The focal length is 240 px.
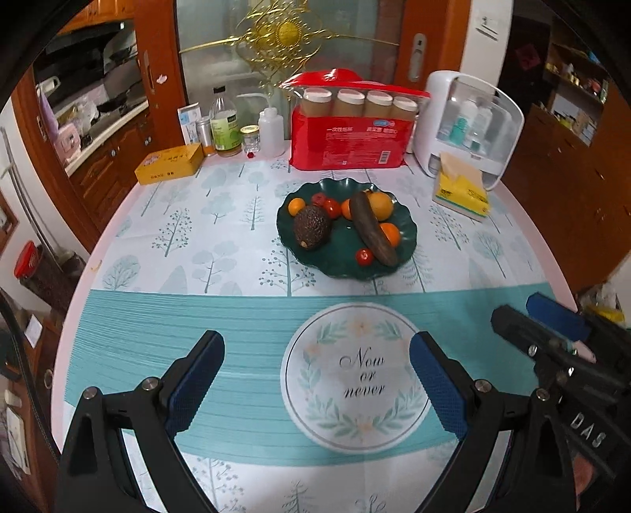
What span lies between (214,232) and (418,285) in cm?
36.1

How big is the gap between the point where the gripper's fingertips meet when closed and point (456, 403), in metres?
0.084

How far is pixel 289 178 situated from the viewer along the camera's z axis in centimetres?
51.2

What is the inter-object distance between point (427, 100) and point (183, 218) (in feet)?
2.034

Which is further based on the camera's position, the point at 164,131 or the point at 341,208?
the point at 164,131

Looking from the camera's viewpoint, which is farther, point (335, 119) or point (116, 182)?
point (116, 182)

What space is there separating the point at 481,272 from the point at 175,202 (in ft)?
2.127

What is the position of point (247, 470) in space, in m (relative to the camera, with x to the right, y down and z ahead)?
(-0.077, 0.235, 0.200)

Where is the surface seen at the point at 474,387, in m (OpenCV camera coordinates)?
(0.057, 0.043, 0.065)

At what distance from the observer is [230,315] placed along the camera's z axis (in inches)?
12.60

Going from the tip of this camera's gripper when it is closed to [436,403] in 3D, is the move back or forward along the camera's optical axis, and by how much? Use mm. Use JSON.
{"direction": "back", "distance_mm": 53}

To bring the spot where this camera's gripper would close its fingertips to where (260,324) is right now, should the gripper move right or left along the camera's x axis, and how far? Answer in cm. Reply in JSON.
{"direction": "left", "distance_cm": 7.2}

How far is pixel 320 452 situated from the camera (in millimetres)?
220

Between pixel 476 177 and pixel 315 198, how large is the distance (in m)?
0.393

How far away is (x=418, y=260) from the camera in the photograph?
389mm

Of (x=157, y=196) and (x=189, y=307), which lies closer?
(x=189, y=307)

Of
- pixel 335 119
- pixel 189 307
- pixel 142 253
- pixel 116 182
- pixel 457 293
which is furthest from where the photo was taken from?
pixel 116 182

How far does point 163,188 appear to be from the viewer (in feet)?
1.639

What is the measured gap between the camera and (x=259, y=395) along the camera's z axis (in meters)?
0.259

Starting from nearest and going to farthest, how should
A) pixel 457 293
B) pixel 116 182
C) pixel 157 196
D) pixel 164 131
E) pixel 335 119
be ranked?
pixel 457 293, pixel 335 119, pixel 157 196, pixel 164 131, pixel 116 182

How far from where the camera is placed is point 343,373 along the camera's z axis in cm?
27.9

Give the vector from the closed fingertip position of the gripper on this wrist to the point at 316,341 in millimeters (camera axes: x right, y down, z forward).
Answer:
(3, 61, 173)

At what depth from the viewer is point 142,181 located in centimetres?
50.3

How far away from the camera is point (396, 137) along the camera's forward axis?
0.472m

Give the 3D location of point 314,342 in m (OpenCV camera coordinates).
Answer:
(0.001, 0.096, 0.303)

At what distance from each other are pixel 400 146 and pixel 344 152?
14.0 cm

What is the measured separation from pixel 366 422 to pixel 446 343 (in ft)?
0.528
